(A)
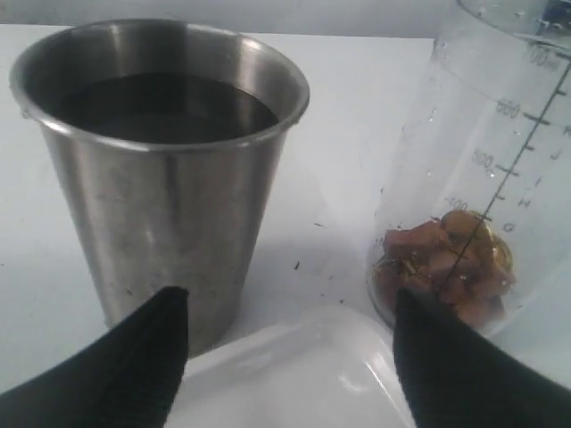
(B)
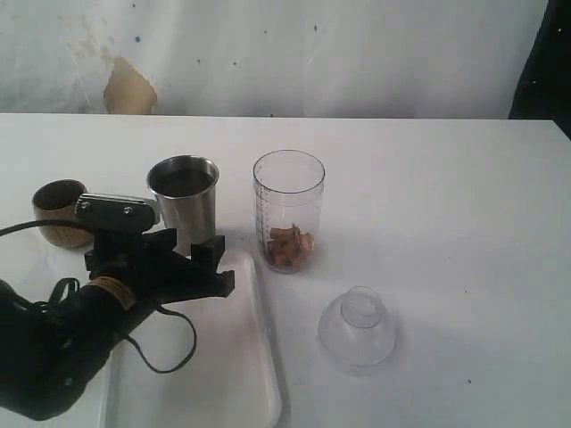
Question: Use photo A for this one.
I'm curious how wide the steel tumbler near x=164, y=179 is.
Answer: 2.9 in

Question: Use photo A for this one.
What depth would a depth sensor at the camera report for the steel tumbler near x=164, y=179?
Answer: 4.7 in

